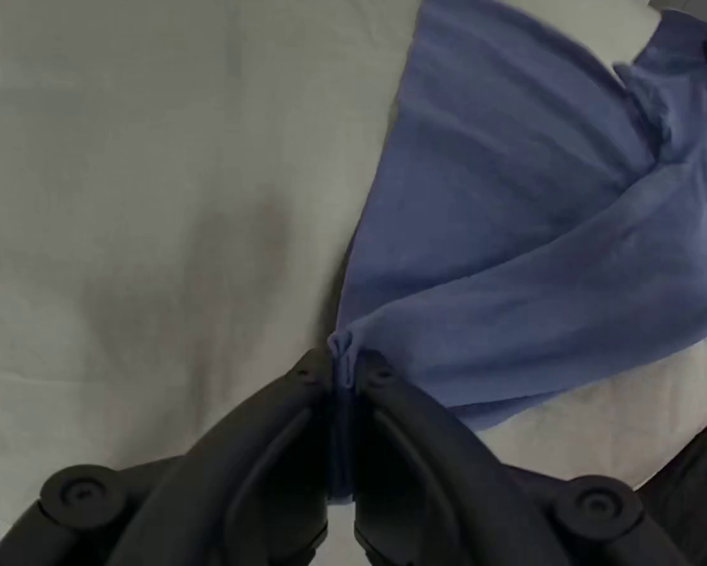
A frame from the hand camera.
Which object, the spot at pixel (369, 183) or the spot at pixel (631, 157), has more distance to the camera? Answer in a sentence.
That would be the spot at pixel (631, 157).

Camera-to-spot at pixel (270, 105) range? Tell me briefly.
Roughly 0.188 m from the viewpoint.

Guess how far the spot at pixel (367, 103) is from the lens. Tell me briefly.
Looks like 0.205 m.

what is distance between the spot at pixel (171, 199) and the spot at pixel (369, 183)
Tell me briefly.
Around 0.104 m, point to point.

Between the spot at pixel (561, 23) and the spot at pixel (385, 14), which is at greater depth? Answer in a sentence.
The spot at pixel (561, 23) is more distant.

